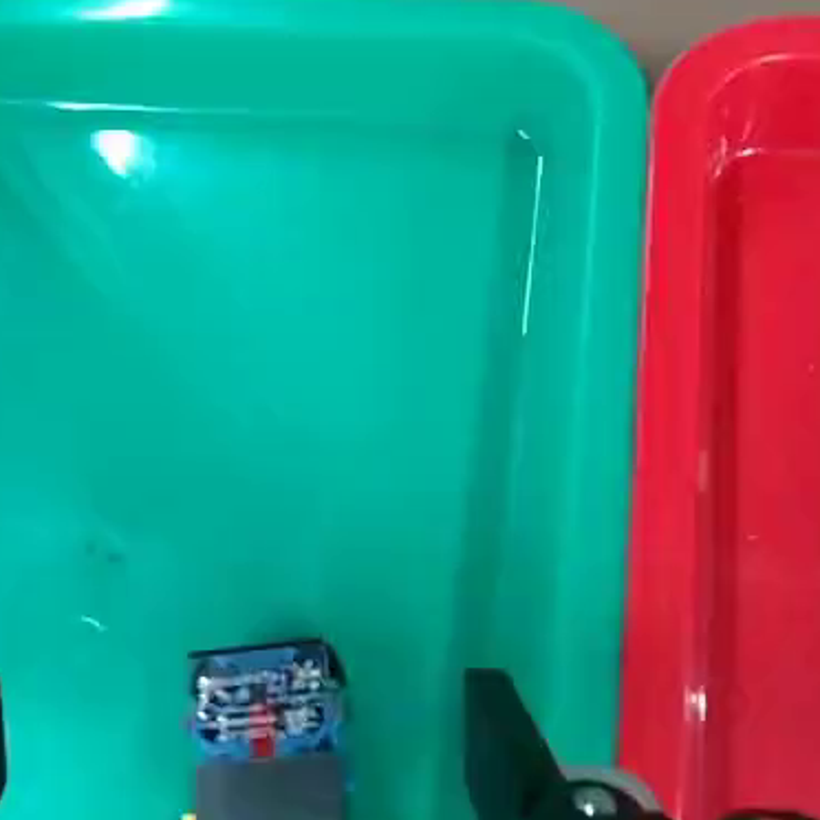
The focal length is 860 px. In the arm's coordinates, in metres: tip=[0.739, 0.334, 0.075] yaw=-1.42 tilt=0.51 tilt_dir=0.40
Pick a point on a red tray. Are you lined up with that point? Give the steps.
Red tray: pixel (805, 662)
Where the gripper would land: (273, 694)
Error right in the image ≈ 0.124 m
Error up in the image ≈ 0.005 m
Image right, in the arm's axes = (cos(yaw), sin(yaw)) = (cos(-1.42), sin(-1.42)) = (0.150, -0.989)
Image up, in the arm's axes = (-sin(yaw), cos(yaw)) = (0.989, 0.150)
Move = error right × image right + error up × image up = 0.124 × (0.150, -0.989) + 0.005 × (0.989, 0.150) = (0.024, -0.122) m
Goal = tip + move = (0.739, 0.334) + (0.024, -0.122) = (0.763, 0.212) m
Length of the move = √(0.024² + (-0.122)²) = 0.124 m
Lined up (within 0.02 m)? 0.124 ≥ 0.02, so no
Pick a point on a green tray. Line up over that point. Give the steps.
Green tray: pixel (139, 329)
Where the gripper would land: (273, 694)
Error right in the image ≈ -0.045 m
Error up in the image ≈ 0.106 m
Image right, in the arm's axes = (cos(yaw), sin(yaw)) = (cos(-1.42), sin(-1.42)) = (0.150, -0.989)
Image up, in the arm's axes = (-sin(yaw), cos(yaw)) = (0.989, 0.150)
Move = error right × image right + error up × image up = -0.045 × (0.150, -0.989) + 0.106 × (0.989, 0.150) = (0.098, 0.060) m
Goal = tip + move = (0.739, 0.334) + (0.098, 0.060) = (0.837, 0.394) m
Length of the move = √(0.098² + 0.060²) = 0.115 m
Lined up already (within 0.02 m)? 0.115 ≥ 0.02, so no
